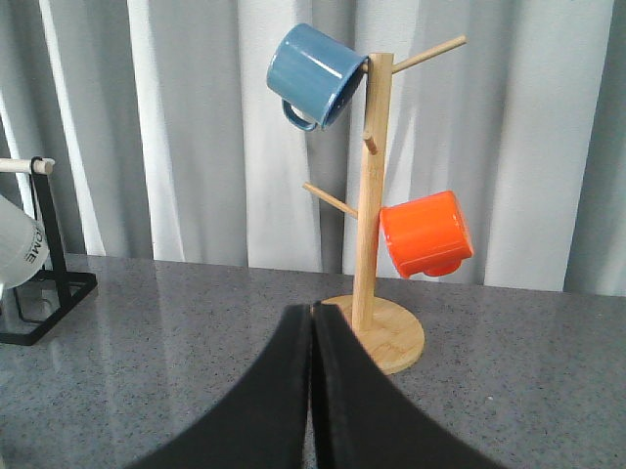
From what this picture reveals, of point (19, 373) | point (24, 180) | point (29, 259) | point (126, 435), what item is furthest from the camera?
point (24, 180)

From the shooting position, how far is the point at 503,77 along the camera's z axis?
54.3 cm

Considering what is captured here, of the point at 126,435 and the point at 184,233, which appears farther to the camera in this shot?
the point at 184,233

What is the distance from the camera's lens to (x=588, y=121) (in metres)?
0.52

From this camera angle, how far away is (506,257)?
0.61 m

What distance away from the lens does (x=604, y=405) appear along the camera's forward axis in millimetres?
431

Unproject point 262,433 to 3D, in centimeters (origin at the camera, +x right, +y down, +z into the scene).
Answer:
(-0.6, 2.8, 6.4)

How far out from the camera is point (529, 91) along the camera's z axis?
52.6cm

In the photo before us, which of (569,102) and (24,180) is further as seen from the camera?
(24,180)

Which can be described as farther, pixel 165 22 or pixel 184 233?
pixel 184 233

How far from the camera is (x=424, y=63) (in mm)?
529

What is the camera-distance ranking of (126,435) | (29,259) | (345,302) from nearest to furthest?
(126,435), (29,259), (345,302)

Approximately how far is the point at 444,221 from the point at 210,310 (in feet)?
0.96

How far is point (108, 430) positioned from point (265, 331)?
181mm

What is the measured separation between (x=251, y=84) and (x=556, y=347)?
45.0cm

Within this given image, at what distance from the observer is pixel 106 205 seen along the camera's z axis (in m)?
0.68

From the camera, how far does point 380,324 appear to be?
0.52 metres

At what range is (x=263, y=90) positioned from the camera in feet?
1.92

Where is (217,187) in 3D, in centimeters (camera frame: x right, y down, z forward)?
(-12.6, -4.9, 65.8)

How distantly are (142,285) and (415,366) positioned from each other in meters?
0.35

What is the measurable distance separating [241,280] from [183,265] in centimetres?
9.6

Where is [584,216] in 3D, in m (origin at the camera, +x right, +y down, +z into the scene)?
(0.333, -0.008, 0.589)

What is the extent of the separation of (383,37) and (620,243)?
0.38 m
